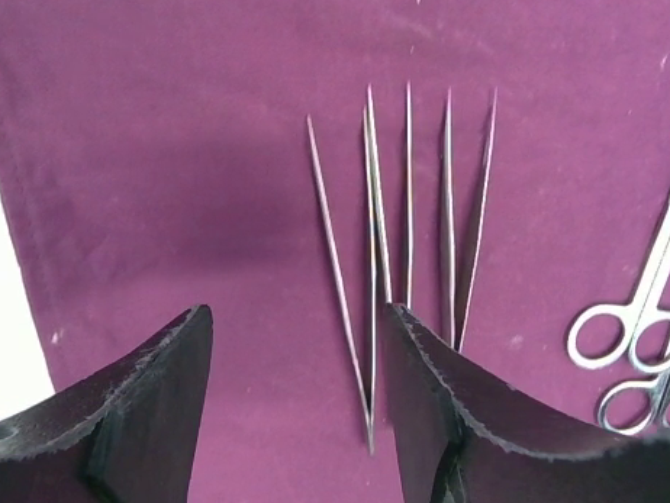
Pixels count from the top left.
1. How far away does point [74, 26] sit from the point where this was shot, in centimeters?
15.0 cm, roughly.
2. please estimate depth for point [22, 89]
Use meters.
That's 0.154 m.
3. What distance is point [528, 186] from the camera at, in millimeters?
199 mm.
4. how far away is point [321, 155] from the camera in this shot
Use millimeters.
The depth is 179 mm.
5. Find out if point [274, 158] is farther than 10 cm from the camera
yes
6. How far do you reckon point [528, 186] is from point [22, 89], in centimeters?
~16.4 cm
